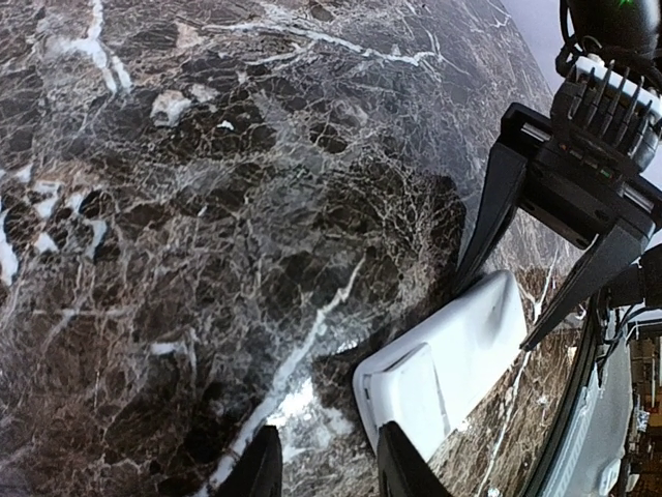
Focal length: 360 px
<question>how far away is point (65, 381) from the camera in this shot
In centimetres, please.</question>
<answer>7.9 centimetres</answer>
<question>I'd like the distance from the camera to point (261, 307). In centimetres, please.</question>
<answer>12.0 centimetres</answer>
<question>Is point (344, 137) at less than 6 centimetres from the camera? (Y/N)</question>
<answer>N</answer>
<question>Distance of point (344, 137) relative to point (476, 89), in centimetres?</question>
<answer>18.1 centimetres</answer>
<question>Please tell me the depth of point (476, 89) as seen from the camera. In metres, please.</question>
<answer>0.263 metres</answer>
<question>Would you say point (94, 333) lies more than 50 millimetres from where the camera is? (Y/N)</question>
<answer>Y</answer>
